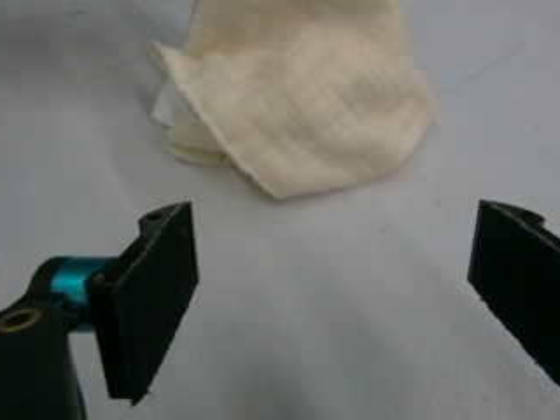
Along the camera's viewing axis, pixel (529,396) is 12.8 cm out.
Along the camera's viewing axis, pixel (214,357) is 14.0 cm out.
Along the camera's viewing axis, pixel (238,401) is 13.1 cm out.
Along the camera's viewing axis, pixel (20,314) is 6.3 cm out.
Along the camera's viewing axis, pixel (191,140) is 19.8 cm out.
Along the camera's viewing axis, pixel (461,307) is 14.9 cm out.
